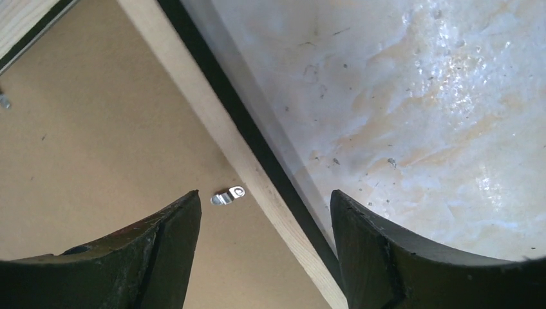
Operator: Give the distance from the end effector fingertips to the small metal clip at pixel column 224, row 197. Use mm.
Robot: 39 mm.
